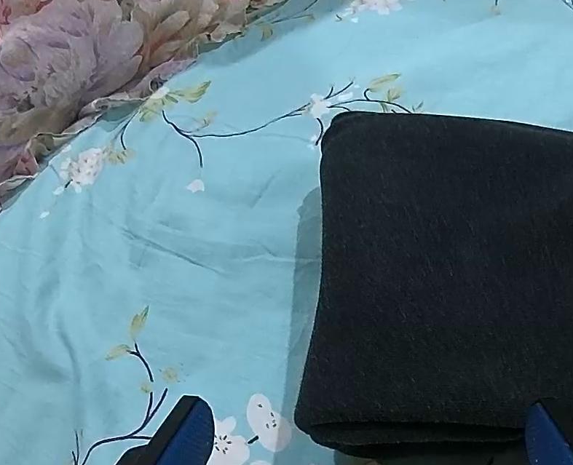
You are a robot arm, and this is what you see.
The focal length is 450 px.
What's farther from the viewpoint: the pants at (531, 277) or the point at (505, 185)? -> point at (505, 185)
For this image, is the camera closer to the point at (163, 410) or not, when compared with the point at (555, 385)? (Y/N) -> N
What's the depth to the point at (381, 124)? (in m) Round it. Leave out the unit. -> 0.21
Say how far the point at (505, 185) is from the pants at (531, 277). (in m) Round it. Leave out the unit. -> 0.05
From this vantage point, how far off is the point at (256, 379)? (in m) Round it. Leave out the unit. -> 0.21
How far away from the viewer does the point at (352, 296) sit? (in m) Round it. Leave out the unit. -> 0.17
